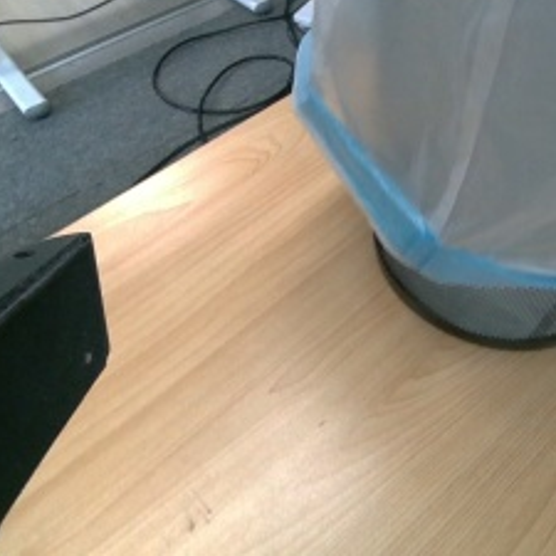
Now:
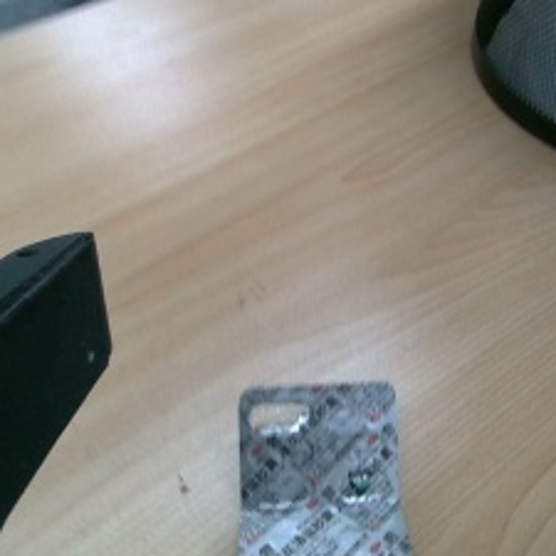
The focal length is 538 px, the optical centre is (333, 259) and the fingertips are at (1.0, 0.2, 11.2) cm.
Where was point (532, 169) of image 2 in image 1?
[427, 356]
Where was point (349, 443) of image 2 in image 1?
out of view
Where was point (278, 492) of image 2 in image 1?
out of view
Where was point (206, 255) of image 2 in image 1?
[160, 484]
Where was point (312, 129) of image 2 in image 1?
[242, 343]
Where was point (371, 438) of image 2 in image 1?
out of view
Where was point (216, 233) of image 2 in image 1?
[168, 460]
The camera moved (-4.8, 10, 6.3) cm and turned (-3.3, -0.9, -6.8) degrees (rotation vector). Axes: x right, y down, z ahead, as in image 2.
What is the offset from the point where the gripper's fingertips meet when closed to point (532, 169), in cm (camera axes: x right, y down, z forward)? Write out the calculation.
Match in image 1: (427, 356)
Lens distortion: small
With the camera's turn undone = (427, 356) rotated by (3.3, 0.9, 6.8) degrees = (425, 335)
Parallax in y = 335 − 169 = 166 px
Pixels from centre = 335 − 259 = 76 px
Depth = (focal length × move down − pixels from centre × move ahead) ÷ parallax = (538 × 10 − 76 × 6.3) ÷ 166 = (5380 − 478.8) ÷ 166 = 4901.2 ÷ 166 = 29.5 cm
Right of the camera = (x − centre x) × depth ÷ focal length = (532 − 333) × 29.5 ÷ 538 = 10.9 cm
Down from the camera = (y − centre y) × depth ÷ focal length = (169 − 259) × 29.5 ÷ 538 = -4.9 cm
From the fingertips = (right, down, depth) − fingertips = (10.9, -4.9, 29.5) − (1.0, 0.2, 11.2) = (9.9, -5.1, 18.3) cm
Would the fingertips close on that exact spot? no
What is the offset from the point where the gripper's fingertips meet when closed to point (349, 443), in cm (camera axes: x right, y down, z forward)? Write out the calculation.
Match in image 1: out of view, so can't triangulate
Estimated depth ≈ 19.3 cm
Right of the camera = (x − centre x) × depth ÷ focal length = (349 − 333) × 19.3 ÷ 538 = 0.6 cm
Down from the camera = (y − centre y) × depth ÷ focal length = (443 − 259) × 19.3 ÷ 538 = 6.6 cm
From the fingertips = (right, down, depth) − fingertips = (0.6, 6.6, 19.3) − (1.0, 0.2, 11.2) = (-0.4, 6.4, 8.1) cm
Would the fingertips close on that exact spot? no
